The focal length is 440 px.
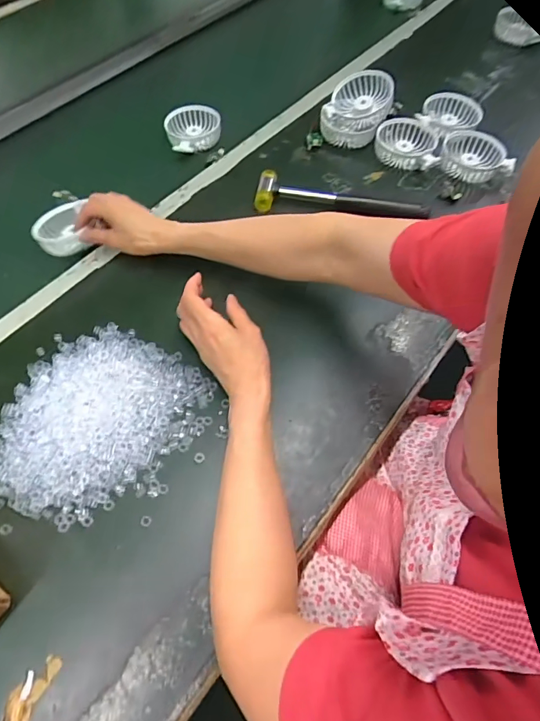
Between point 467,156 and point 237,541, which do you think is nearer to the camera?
point 237,541

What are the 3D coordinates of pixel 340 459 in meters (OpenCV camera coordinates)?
(0.071, 0.099, 0.441)

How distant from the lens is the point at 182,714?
345 mm

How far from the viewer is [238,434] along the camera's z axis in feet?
1.348

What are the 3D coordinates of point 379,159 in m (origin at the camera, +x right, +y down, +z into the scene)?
(0.168, -0.307, 0.665)

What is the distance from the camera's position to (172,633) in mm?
368

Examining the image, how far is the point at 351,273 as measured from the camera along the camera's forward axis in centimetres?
44.6

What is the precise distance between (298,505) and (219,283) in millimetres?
271

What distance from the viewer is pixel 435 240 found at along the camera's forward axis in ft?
1.109

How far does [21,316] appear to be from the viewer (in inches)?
21.51

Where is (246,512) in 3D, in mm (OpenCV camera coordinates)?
(-19, 128, 370)

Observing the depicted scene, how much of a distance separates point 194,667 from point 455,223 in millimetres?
408

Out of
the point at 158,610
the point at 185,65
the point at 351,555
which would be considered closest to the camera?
the point at 158,610

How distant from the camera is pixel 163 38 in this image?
3.059 ft

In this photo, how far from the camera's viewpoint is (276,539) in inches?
14.10

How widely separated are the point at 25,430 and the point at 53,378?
6.0 cm

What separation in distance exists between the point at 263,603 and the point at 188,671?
0.102m

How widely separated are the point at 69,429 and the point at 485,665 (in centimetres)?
37.9

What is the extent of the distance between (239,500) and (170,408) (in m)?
0.131

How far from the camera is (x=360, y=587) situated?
1.400 feet

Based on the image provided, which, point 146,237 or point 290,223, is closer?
point 290,223

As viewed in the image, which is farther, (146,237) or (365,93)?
(365,93)

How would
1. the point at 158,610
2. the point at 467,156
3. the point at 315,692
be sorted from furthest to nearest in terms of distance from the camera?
1. the point at 467,156
2. the point at 158,610
3. the point at 315,692
